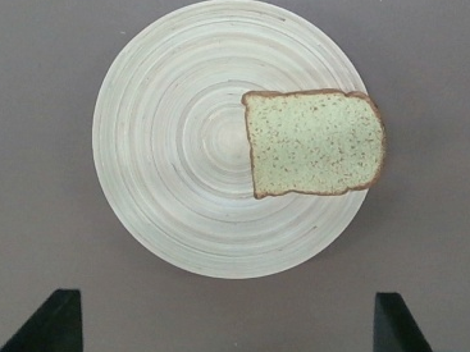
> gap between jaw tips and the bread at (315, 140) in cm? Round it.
~35 cm
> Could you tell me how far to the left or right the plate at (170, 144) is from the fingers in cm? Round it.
9 cm left
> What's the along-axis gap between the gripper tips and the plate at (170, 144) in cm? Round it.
~38 cm
